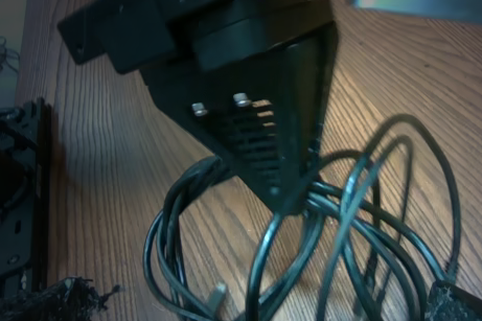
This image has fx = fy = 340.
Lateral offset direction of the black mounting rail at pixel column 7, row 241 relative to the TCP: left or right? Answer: left
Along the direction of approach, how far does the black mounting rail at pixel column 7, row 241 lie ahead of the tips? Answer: roughly 195 mm
